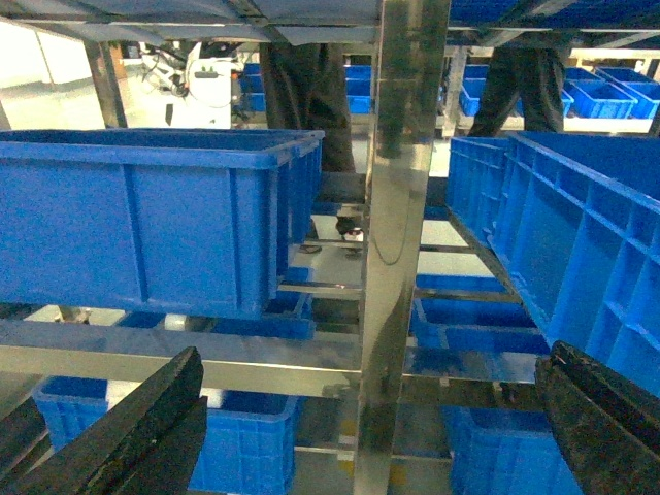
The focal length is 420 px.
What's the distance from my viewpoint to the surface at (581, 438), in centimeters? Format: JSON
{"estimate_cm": 8.7}

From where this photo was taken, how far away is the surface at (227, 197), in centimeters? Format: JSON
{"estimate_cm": 39.3}

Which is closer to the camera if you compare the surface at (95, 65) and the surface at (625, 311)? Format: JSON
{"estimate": "surface at (625, 311)"}

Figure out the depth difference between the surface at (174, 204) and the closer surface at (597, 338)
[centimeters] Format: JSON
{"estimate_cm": 8.1}

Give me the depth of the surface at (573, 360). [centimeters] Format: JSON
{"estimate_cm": 8.9}

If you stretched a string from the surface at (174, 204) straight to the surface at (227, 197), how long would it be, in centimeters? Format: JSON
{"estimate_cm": 5.5}

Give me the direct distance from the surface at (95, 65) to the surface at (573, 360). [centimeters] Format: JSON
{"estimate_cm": 119.9}

